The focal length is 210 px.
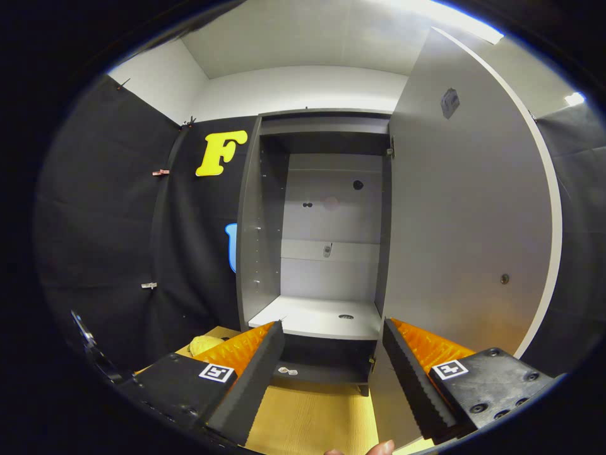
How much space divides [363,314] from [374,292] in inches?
7.19

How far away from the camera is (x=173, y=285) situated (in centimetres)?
99.6

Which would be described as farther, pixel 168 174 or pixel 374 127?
pixel 168 174

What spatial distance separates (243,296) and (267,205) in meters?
0.35

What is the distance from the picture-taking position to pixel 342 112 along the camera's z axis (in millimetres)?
481

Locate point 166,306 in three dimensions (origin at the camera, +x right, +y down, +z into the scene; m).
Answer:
(-0.862, 0.526, 0.954)

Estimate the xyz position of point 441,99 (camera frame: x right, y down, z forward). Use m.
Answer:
(0.177, -0.202, 0.173)

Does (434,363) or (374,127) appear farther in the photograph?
(374,127)

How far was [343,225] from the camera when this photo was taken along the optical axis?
811 millimetres

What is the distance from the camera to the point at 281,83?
38.40 inches

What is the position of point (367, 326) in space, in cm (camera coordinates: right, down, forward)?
(18.7, 34.2, 52.6)

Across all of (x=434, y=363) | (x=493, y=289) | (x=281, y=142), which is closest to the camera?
(x=434, y=363)

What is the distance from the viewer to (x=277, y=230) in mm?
810

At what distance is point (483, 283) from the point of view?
12.0 centimetres

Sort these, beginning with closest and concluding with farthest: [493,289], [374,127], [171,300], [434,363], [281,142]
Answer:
1. [434,363]
2. [493,289]
3. [374,127]
4. [281,142]
5. [171,300]

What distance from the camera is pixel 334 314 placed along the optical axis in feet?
2.08

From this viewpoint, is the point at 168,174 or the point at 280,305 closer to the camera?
the point at 280,305

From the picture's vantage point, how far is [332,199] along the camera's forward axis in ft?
2.69

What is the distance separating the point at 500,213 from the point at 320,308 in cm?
69.0

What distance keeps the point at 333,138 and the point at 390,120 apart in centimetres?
19.2

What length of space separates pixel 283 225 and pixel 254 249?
0.26 m

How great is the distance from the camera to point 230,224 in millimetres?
1039

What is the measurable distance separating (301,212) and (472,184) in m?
0.72
